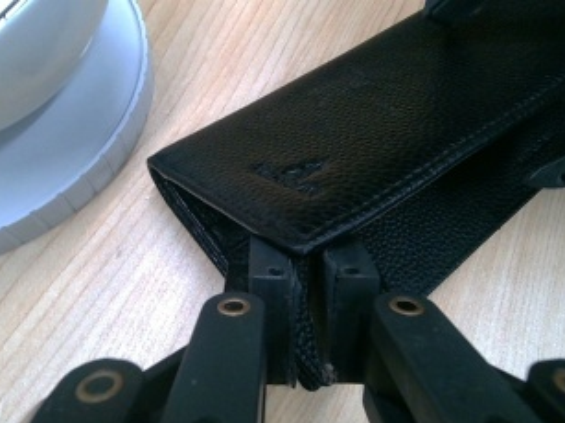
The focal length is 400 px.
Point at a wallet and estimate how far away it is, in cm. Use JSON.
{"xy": [383, 155], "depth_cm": 9.6}
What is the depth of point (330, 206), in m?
0.088
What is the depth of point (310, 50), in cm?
19.3
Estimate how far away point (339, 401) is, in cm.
13.3
